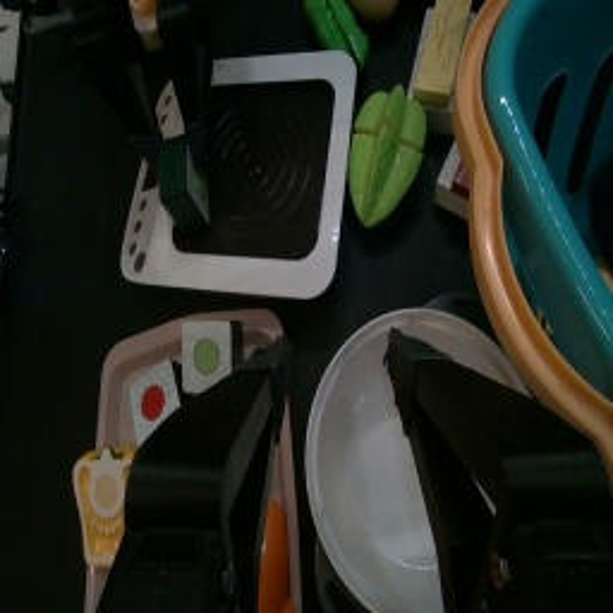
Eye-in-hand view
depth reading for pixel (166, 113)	35.7 cm
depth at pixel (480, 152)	15.7 cm
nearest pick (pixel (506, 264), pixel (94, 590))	pixel (506, 264)
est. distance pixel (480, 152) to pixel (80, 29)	20.4 cm
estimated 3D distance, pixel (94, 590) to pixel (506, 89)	37.7 cm
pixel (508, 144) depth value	15.4 cm
